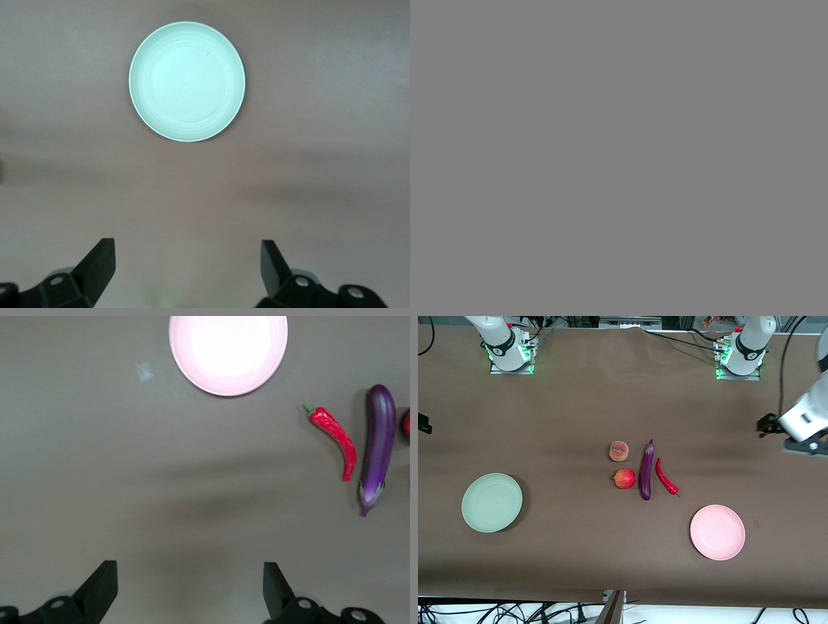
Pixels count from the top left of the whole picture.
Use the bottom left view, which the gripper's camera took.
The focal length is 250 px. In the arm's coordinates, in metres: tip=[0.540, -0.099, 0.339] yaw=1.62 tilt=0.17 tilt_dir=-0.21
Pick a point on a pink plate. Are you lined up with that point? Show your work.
Pink plate: pixel (228, 352)
Where the gripper would land: (209, 461)
Gap right in the picture ≈ 0.038 m
Gap up in the picture ≈ 0.197 m
Picture right, in the arm's axes = (cos(yaw), sin(yaw)) = (cos(1.62), sin(1.62)) = (-0.049, 0.999)
Picture up, in the arm's axes = (-sin(yaw), cos(yaw)) = (-0.999, -0.049)
Move = gap right * picture right + gap up * picture up = 0.038 * (-0.049, 0.999) + 0.197 * (-0.999, -0.049) = (-0.199, 0.028) m
Goal = tip + move = (0.540, -0.099) + (-0.199, 0.028) = (0.341, -0.071) m
Length of the move = sqrt((-0.199)^2 + 0.028^2) = 0.201 m
Lined up (within 0.02 m)? 0.201 >= 0.02, so no
